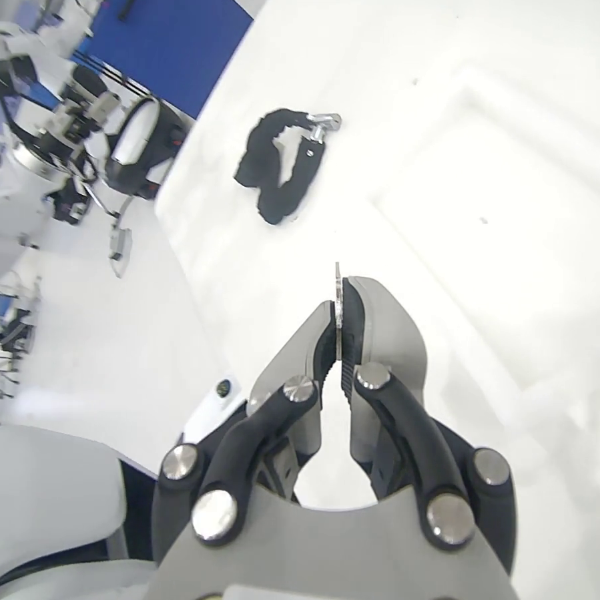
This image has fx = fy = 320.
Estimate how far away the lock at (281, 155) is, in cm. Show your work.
Actual size ≈ 13.9 cm
Edge pixels: (257, 208), (302, 111)
Apparent size = √((302 − 257)² + (208 − 111)²) = 107 px
Distance from the camera = focal length × actual size ÷ apparent size = 320 × 13.9 ÷ 107 = 41.6 cm
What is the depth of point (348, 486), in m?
0.276
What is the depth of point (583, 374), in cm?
19.6
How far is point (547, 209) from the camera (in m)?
0.228
